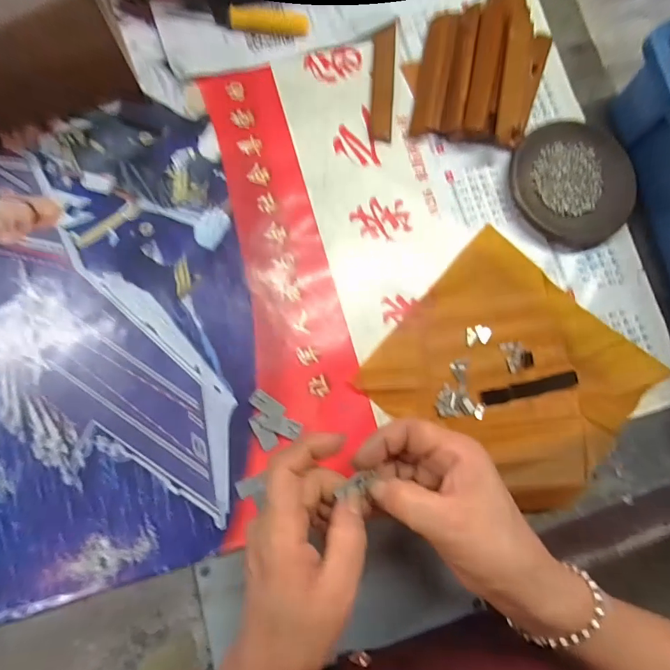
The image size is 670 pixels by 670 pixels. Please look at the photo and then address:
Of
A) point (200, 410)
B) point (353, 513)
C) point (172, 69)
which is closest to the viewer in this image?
point (353, 513)

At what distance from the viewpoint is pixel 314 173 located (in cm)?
37.7

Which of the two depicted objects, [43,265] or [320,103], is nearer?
[43,265]

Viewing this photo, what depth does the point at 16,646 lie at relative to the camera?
30.4 centimetres

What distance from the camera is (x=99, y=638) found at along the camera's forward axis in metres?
0.31

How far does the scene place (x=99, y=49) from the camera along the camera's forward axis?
31.5 cm

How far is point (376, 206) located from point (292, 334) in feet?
0.45

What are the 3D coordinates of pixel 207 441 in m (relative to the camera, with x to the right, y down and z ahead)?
(-0.100, 0.084, 0.333)

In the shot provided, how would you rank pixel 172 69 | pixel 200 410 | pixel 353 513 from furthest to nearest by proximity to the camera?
1. pixel 172 69
2. pixel 200 410
3. pixel 353 513

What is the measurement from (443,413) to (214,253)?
9.23 inches

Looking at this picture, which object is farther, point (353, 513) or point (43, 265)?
point (43, 265)

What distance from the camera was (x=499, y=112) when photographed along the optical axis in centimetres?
36.9

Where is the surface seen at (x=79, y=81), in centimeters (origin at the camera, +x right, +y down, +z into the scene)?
(-20.9, -20.7, 34.5)

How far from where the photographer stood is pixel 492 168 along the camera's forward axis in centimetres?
39.1

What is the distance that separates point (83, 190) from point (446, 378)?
1.127 feet

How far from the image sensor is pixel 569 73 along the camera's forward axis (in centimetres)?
41.9

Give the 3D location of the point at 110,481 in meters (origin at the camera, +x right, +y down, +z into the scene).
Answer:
(-0.170, 0.111, 0.320)

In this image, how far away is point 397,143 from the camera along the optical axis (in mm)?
387

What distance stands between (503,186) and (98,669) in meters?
0.50

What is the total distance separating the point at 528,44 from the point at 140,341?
1.389ft

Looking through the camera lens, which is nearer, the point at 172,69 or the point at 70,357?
the point at 70,357

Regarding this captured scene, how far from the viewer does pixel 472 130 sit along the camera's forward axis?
1.222 ft

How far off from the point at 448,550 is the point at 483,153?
0.34 meters
